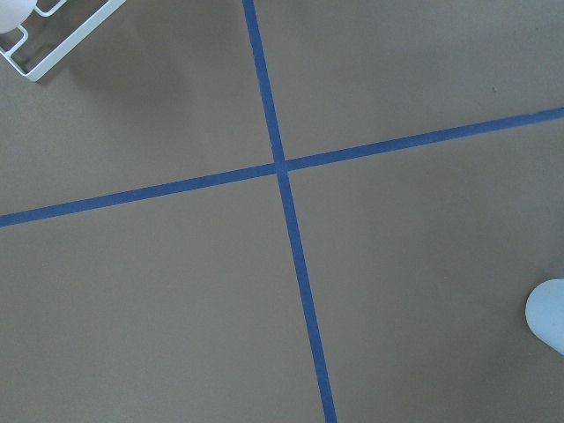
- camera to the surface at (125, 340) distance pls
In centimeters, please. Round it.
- Approx. 36 centimeters
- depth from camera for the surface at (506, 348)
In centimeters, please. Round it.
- Approx. 36 centimeters
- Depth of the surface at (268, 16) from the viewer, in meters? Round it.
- Approx. 0.37 meters
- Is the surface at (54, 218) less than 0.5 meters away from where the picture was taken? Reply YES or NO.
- YES
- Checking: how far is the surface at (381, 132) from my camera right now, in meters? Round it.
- Approx. 0.37 meters
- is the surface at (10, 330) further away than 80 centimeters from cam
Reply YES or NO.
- NO
